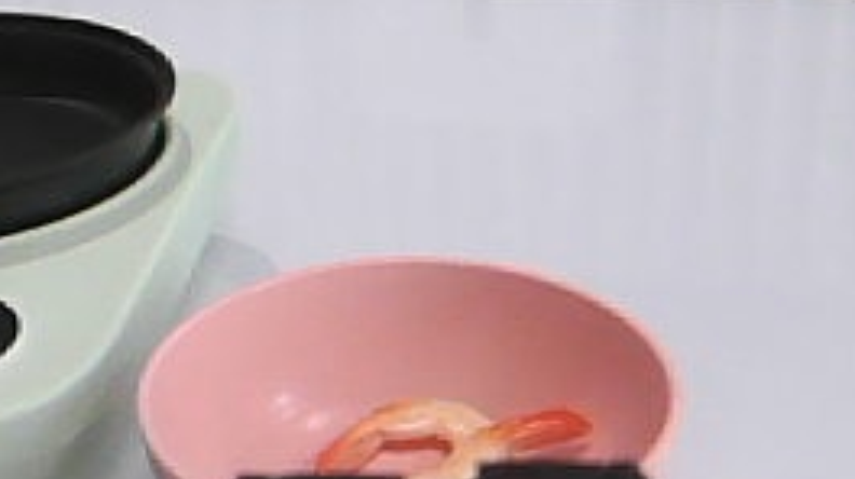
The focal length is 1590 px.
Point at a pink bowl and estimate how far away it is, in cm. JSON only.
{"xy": [306, 351], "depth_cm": 44.1}
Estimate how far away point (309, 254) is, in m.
0.591
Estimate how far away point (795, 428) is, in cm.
48.4
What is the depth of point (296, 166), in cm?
66.7
